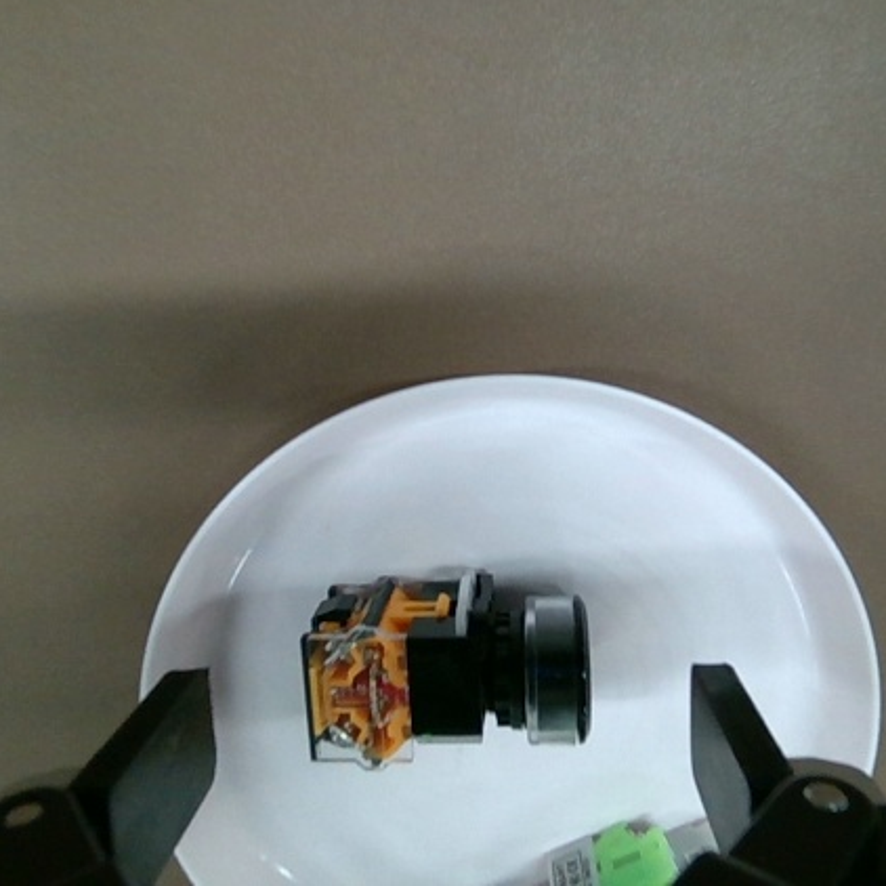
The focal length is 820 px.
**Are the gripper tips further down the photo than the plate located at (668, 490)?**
yes

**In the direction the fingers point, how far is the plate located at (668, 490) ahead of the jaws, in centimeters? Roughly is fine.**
~4 cm

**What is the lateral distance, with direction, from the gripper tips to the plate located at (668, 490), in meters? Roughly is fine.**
right 0.05 m

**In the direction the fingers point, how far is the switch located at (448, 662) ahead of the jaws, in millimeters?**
~21 mm

